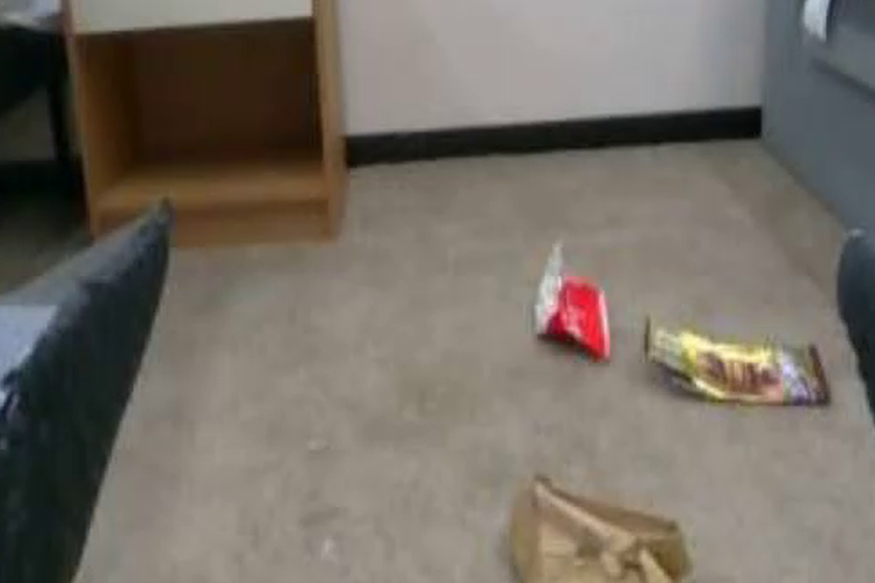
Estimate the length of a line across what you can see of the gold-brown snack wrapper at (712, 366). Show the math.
True size ≈ 20.5 cm
Edge pixels: (647, 356), (827, 384)
Size in the image = √((827 − 647)² + (384 − 356)²) = 182 px
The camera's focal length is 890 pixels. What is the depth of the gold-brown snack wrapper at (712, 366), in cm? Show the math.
Depth = focal length × true size ÷ size in the image = 890 × 20.5 ÷ 182 = 100.2 cm
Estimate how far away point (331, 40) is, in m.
1.505
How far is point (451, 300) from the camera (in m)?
1.255
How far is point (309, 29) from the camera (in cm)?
165.0
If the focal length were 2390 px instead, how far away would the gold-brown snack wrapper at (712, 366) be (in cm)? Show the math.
Depth = focal length × true size ÷ size in the image = 2390 × 20.5 ÷ 182 = 269.2 cm
